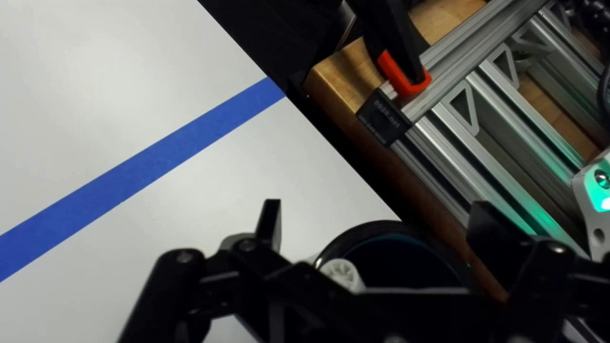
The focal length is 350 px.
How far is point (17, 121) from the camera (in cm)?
23.1
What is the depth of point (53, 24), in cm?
26.2
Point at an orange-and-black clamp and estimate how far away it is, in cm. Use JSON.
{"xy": [382, 15], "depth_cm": 24.7}
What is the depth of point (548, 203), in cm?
29.6
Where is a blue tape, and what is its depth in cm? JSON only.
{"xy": [60, 220], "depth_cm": 21.7}
